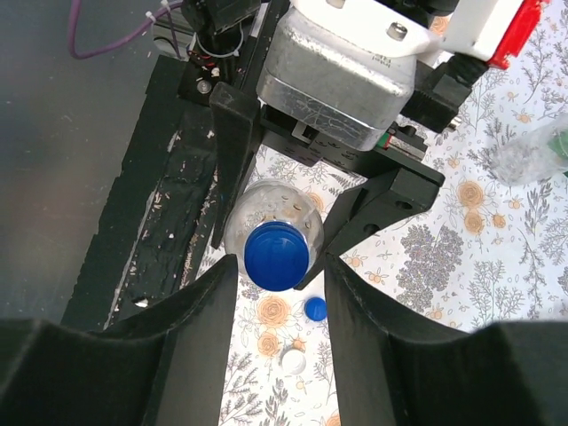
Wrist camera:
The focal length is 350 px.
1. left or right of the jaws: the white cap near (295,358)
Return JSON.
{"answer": "right"}
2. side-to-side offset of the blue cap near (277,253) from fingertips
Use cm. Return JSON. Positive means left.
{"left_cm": 0.2}
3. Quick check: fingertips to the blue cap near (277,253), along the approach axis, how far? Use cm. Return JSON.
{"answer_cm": 0.7}
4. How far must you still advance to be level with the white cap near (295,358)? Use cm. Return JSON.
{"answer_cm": 6.5}
